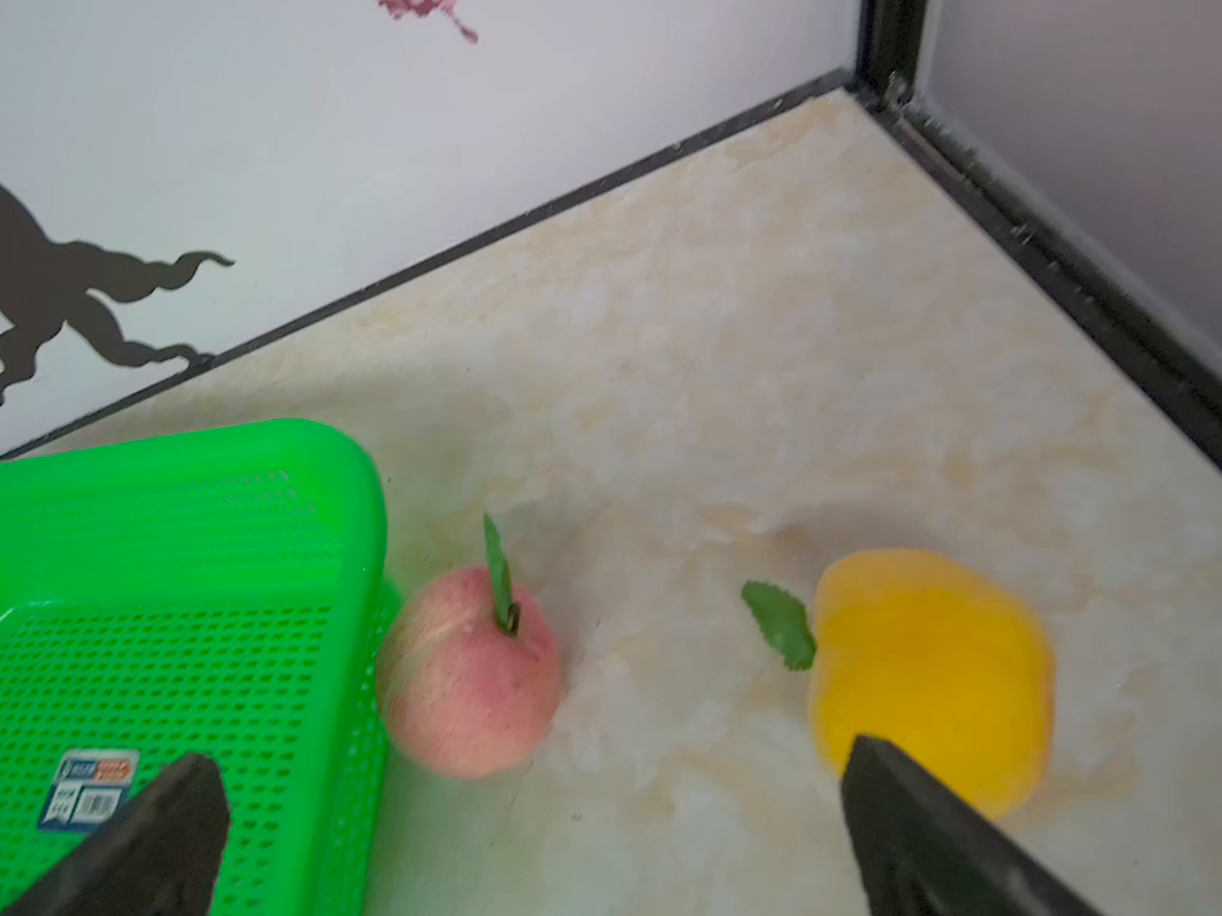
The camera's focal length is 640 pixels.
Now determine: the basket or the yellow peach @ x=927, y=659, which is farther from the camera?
The basket
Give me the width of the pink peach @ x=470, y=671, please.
About 7.2 centimeters
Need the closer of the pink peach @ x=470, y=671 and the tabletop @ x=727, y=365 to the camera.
The pink peach
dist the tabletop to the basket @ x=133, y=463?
About 31.0 centimeters
